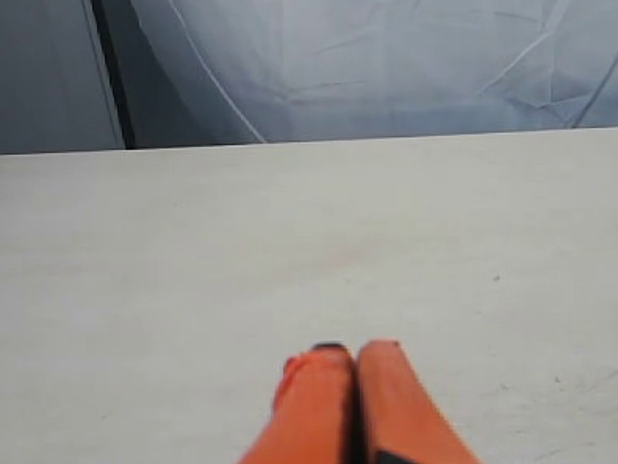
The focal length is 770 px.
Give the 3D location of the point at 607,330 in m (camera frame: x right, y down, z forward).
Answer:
(0.165, 0.054, 0.422)

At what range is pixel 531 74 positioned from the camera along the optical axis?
0.69m

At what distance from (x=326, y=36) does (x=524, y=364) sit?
0.39 m

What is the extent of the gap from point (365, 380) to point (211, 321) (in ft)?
1.20

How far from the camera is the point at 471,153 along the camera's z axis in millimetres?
627

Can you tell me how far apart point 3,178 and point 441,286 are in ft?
1.29

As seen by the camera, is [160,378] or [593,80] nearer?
[160,378]

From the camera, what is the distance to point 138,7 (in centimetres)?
73.8

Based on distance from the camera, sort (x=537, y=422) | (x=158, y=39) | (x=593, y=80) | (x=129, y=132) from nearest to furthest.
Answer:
(x=537, y=422) < (x=593, y=80) < (x=158, y=39) < (x=129, y=132)

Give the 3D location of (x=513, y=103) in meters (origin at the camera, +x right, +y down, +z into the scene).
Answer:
(0.191, -0.119, 0.704)

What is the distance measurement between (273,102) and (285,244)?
0.787 ft

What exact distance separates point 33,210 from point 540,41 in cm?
45.1

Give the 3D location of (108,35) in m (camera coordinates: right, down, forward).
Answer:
(-0.210, -0.207, 0.814)

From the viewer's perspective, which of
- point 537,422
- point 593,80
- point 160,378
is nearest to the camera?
point 537,422

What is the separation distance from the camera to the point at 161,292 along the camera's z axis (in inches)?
19.27

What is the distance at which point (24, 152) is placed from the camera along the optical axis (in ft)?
2.95

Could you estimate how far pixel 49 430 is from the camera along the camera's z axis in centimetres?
39.4

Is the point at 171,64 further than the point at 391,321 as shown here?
Yes

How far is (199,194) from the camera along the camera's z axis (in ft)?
1.98

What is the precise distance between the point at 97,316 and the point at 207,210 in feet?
0.44

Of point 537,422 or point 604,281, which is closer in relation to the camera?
point 537,422

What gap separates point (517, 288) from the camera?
1.514ft

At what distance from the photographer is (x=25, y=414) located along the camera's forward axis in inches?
15.99
